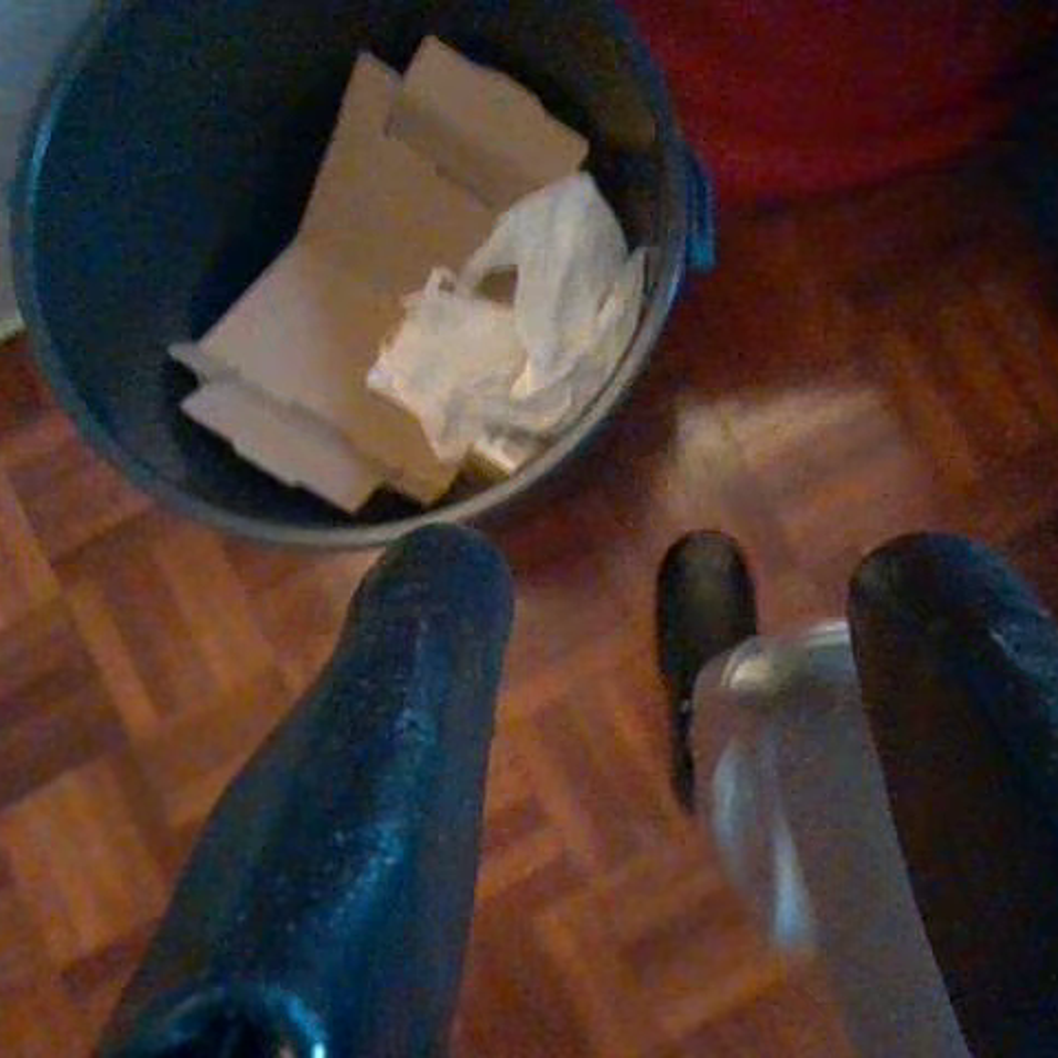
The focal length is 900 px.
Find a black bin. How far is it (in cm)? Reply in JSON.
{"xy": [186, 115], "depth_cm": 44.3}
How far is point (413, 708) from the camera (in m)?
0.065
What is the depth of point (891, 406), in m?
0.647
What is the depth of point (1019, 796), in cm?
6.5
